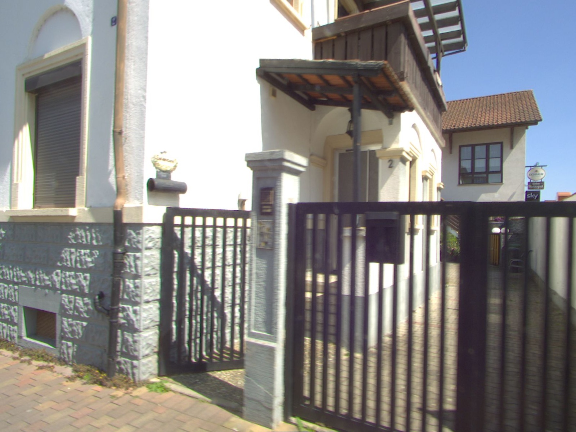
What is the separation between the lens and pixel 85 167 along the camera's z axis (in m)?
3.80

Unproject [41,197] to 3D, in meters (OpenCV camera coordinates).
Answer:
(-2.98, -0.21, 4.45)

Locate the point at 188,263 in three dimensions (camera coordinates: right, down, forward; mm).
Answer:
(-1009, 467, 3670)

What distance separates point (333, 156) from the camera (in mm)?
6519

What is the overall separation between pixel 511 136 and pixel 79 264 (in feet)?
68.9

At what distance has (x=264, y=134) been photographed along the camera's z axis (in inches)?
191

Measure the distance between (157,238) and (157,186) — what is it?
1.51 ft

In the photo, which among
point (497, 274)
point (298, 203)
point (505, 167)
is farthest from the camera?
point (505, 167)

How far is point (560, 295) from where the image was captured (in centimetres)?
710

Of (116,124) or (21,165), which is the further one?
(21,165)

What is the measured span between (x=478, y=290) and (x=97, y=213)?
9.31m

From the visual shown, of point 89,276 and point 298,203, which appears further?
point 89,276

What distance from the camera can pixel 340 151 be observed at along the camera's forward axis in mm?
6500

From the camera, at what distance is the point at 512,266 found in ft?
6.15

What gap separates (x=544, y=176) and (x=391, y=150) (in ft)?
56.4

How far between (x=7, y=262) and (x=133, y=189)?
2401mm

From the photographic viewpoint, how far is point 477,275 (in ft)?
40.5

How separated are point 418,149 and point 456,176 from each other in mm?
15156

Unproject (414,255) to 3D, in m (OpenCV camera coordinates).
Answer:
(0.78, 0.23, 2.15)

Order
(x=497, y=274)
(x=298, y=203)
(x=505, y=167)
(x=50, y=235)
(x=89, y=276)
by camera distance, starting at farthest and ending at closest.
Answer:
(x=505, y=167) > (x=497, y=274) > (x=50, y=235) > (x=89, y=276) > (x=298, y=203)

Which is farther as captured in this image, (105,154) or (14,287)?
(14,287)

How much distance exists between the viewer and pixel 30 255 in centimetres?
420

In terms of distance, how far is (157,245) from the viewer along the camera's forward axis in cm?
334
